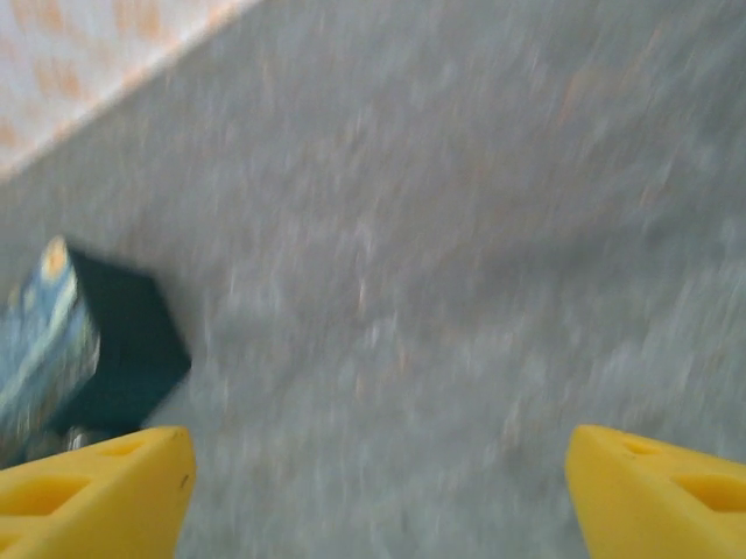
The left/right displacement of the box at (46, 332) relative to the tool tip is 23.0 cm to the left.
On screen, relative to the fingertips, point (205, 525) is lower.
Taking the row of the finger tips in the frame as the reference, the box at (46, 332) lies above it.
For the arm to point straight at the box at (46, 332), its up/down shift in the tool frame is 10.0 cm down.
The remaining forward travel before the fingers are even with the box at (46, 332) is 19.5 cm.
